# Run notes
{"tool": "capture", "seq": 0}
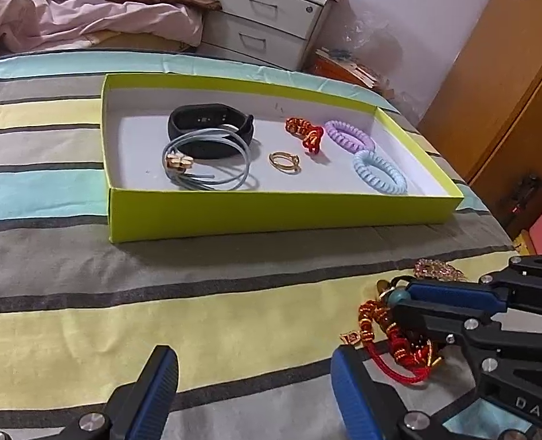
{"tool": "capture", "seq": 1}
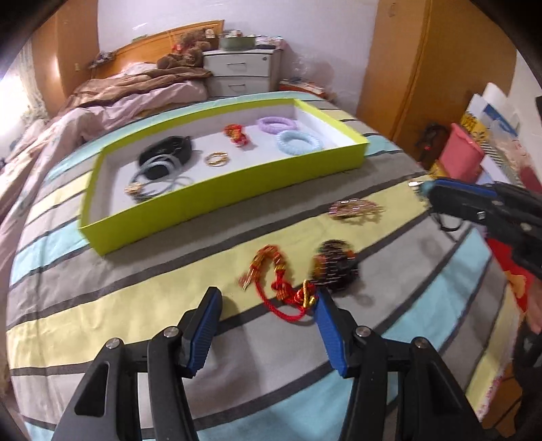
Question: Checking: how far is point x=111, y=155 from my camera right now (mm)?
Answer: approximately 191 millimeters

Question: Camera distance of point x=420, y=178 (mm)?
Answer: approximately 220 millimeters

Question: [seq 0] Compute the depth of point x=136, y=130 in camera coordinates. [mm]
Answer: approximately 245 millimeters

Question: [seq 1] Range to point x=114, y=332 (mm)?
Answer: approximately 99 millimeters

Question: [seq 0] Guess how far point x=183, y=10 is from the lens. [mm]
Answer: approximately 960 millimeters

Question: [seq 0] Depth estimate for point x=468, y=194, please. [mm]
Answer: approximately 371 millimeters

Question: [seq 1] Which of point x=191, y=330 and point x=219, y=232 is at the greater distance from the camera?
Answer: point x=219, y=232

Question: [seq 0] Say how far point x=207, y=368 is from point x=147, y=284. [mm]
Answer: approximately 50 millimeters

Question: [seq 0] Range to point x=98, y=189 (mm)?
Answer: approximately 192 millimeters

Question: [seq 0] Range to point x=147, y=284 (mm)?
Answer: approximately 158 millimeters

